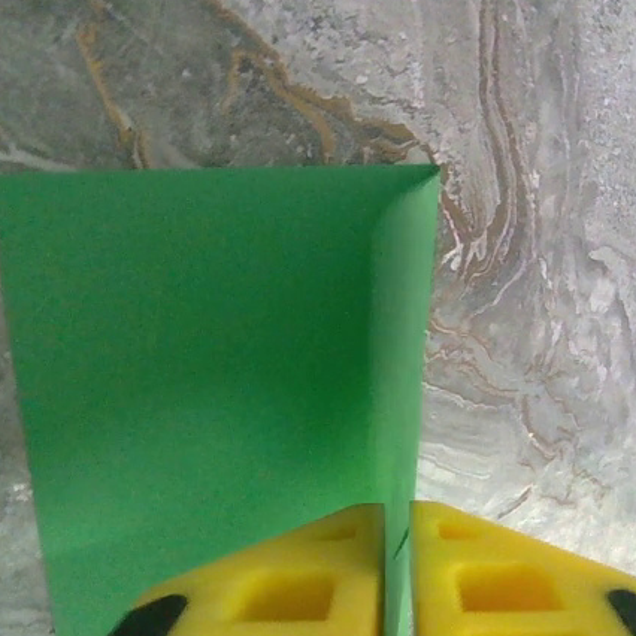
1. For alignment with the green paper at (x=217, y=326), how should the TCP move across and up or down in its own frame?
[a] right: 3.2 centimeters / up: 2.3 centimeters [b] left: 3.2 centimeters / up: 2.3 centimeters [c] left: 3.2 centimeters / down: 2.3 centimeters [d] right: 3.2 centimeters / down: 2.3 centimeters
[b]
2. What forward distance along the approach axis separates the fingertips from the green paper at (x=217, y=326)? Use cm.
2.6 centimeters
